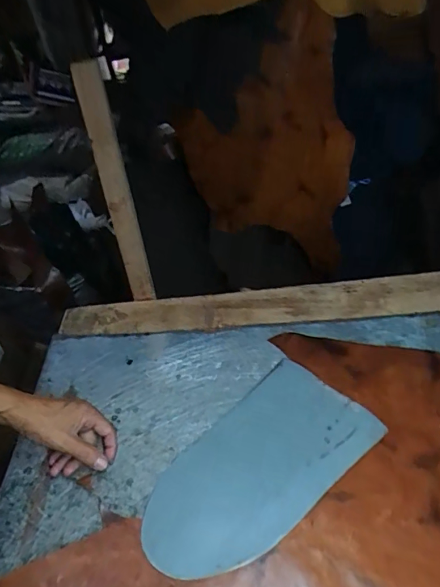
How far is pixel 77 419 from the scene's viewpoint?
1.745 feet

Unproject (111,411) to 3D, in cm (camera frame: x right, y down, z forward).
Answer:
(-15.2, 16.4, 61.5)

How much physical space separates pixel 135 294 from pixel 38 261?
82.4cm

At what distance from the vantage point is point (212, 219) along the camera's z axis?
1.592m

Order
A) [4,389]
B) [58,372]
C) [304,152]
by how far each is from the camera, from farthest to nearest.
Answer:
1. [304,152]
2. [58,372]
3. [4,389]

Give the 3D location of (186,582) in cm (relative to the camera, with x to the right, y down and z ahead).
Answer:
(-3.4, 29.4, 44.9)

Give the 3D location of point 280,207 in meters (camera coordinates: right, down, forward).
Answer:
(0.198, -0.282, 1.448)

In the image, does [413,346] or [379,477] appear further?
[413,346]

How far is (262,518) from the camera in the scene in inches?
19.39

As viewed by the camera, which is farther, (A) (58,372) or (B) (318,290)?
(B) (318,290)

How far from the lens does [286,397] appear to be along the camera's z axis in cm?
60.6

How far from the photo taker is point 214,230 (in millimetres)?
1605

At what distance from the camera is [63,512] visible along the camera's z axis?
20.28 inches

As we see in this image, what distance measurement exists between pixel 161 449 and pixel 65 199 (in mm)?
1241

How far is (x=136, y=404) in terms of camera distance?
0.620m

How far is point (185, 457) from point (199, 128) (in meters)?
1.182

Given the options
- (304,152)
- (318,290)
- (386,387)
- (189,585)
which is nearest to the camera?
(189,585)

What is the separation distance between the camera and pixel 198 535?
48.3cm

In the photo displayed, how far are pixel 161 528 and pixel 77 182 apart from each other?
1370mm

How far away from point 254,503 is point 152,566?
12.8cm

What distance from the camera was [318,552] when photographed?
0.461 meters

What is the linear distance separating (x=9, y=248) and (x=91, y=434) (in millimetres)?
1162

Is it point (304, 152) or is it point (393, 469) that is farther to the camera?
point (304, 152)
